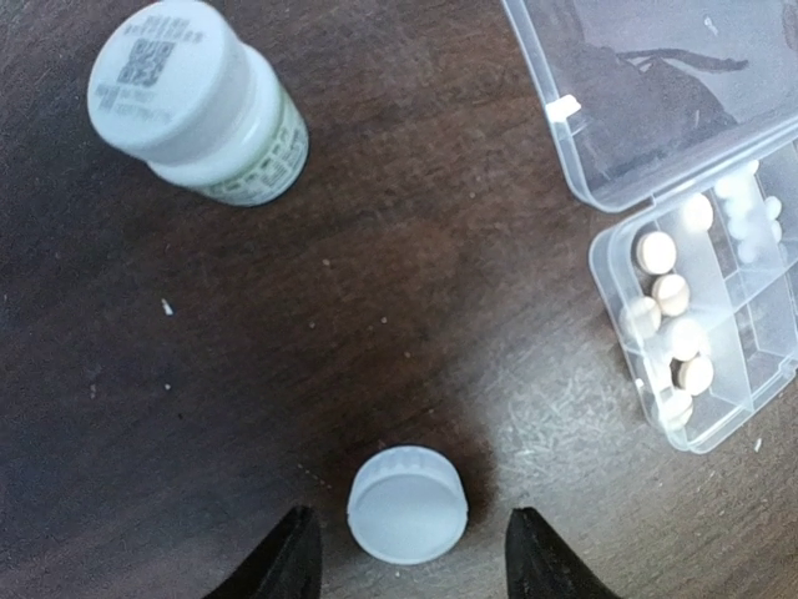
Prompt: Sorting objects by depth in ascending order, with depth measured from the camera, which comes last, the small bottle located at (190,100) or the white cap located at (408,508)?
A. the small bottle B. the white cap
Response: B

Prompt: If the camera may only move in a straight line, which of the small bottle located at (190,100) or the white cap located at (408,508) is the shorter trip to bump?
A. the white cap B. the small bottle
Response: B

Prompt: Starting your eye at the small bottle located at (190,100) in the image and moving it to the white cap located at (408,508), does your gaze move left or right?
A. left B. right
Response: B

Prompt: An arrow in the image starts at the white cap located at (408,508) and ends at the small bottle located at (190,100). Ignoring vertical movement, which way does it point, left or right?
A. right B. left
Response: B

